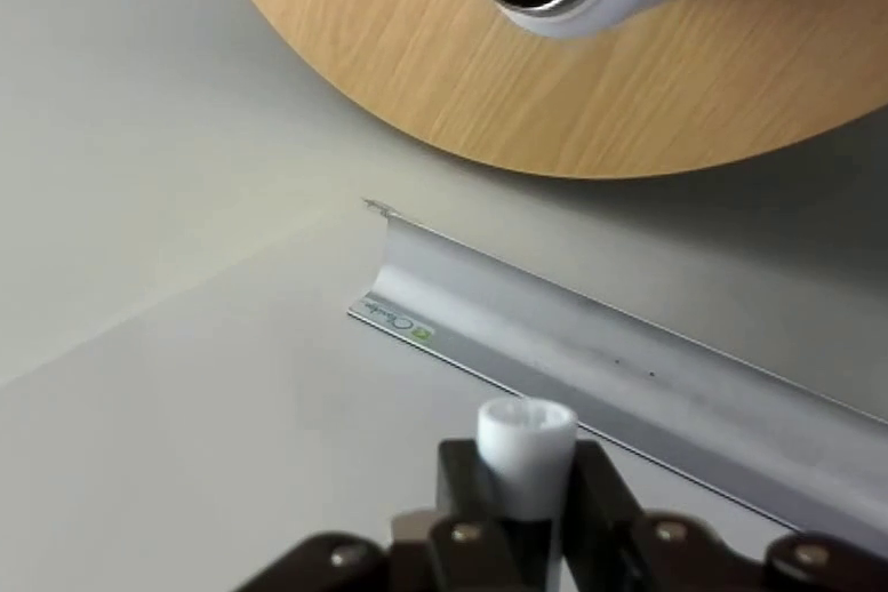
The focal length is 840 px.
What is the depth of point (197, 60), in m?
0.83
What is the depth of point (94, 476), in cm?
37.0
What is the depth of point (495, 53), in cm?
62.9
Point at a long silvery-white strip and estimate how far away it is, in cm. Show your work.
Position in the image: (823, 466)
Edges: (625, 447), (673, 333)
Size in pixels = √((673 − 625)² + (447 − 333)²) = 124 px
Real size ≈ 6.2 cm
Distance = focal length × real size / size in pixels = 840 × 6.2 / 124 = 42.0 cm
